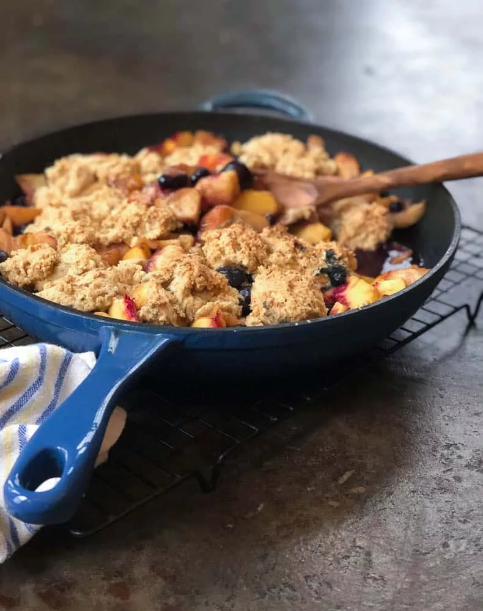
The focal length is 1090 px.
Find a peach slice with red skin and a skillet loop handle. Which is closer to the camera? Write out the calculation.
Peach slice with red skin: pixel (229, 218), depth ≈ 72.0 cm
Skillet loop handle: pixel (258, 102), depth ≈ 93.1 cm
Depths: 72.0 < 93.1
Closer to the camera: peach slice with red skin
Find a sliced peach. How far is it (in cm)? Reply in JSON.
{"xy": [403, 274], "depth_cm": 69.3}
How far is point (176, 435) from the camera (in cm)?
62.6
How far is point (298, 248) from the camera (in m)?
0.698
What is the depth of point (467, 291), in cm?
79.3
